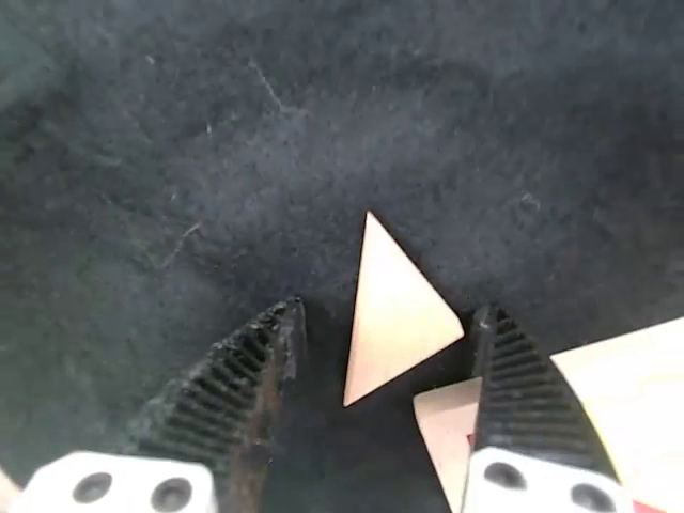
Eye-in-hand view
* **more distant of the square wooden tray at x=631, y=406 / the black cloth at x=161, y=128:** the square wooden tray
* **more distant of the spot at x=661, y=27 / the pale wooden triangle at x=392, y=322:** the pale wooden triangle at x=392, y=322
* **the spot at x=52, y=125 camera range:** 0.104 m
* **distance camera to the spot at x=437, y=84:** 0.098 m
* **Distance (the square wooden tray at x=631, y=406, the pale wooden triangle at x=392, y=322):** 0.065 m
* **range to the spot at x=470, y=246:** 0.109 m
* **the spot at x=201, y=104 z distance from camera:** 0.101 m
